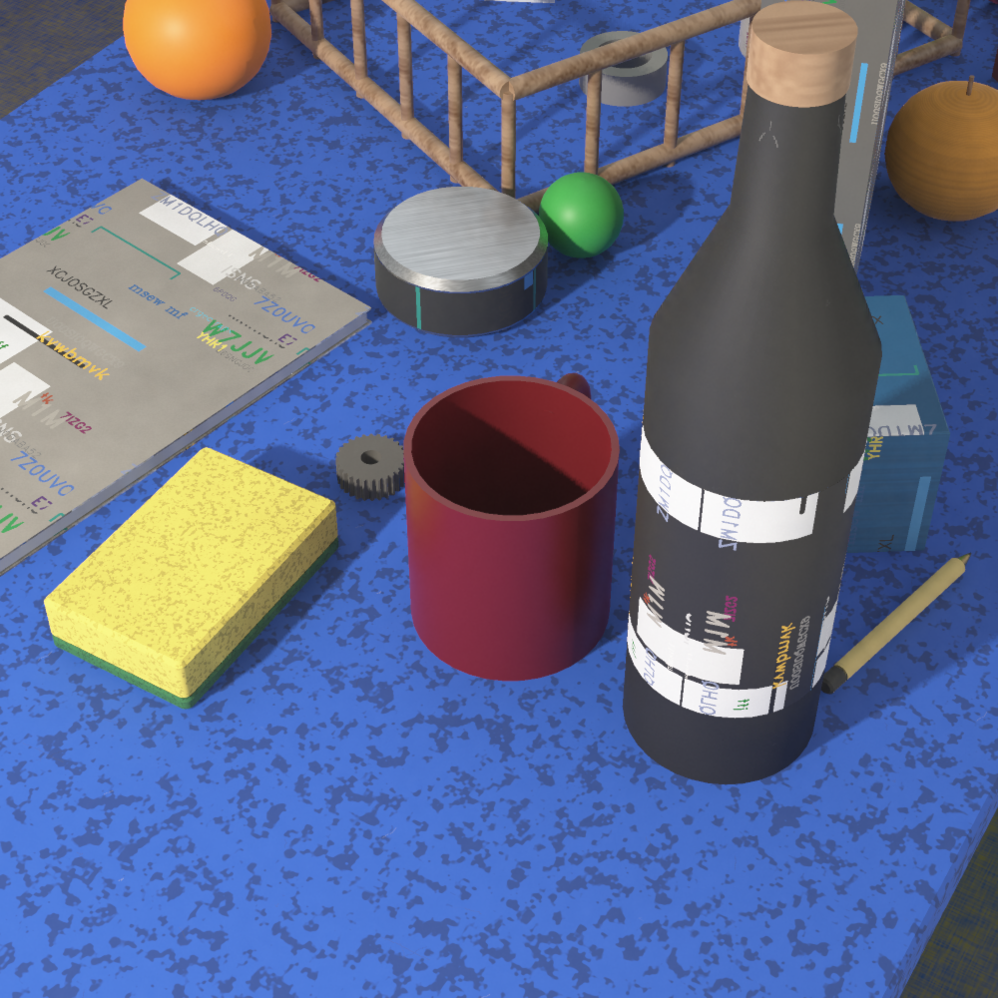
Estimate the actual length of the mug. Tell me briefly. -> Probably 4.8 inches.
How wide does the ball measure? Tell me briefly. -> Something like 1.5 inches.
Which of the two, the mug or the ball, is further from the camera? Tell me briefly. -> The ball is farther.
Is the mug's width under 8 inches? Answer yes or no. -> Yes
